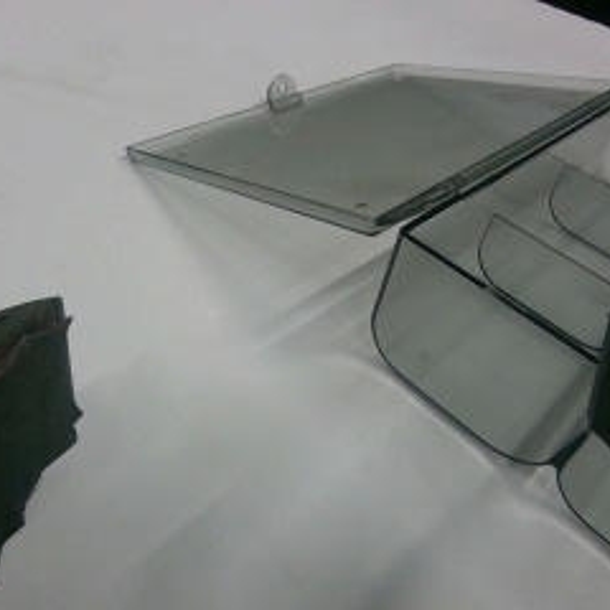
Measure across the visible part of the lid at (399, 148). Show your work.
Actual span ≈ 15.1 cm
Endpoints: (160, 170), (565, 133)
Span in the image = √((565 - 160)² + (170 - 133)²) = 407 px
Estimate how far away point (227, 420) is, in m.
0.145
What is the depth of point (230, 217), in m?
0.206
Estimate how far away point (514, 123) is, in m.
0.291
